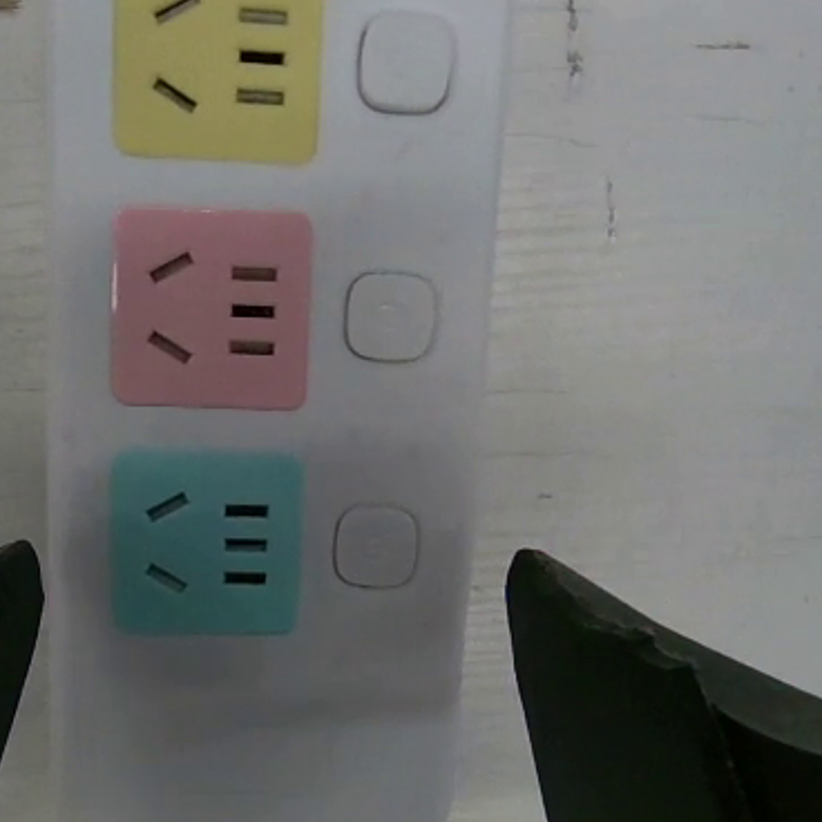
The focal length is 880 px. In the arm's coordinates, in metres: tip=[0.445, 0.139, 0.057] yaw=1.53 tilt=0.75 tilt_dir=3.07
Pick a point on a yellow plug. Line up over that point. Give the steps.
Yellow plug: at (215, 18)
Going straight down, the gripper lands at: (272, 555)
Error right in the image ≈ -0.010 m
Error up in the image ≈ 0.092 m
Image right, in the arm's axes = (cos(yaw), sin(yaw)) = (cos(1.53), sin(1.53)) = (0.041, 0.999)
Image up, in the arm's axes = (-sin(yaw), cos(yaw)) = (-0.999, 0.041)
Move = error right × image right + error up × image up = -0.010 × (0.041, 0.999) + 0.092 × (-0.999, 0.041) = (-0.092, -0.006) m
Goal = tip + move = (0.445, 0.139) + (-0.092, -0.006) = (0.353, 0.133) m
Distance to move = √((-0.092)² + (-0.006)²) = 0.092 m
Lined up before the move (within 0.02 m)? 0.092 ≥ 0.02, so no
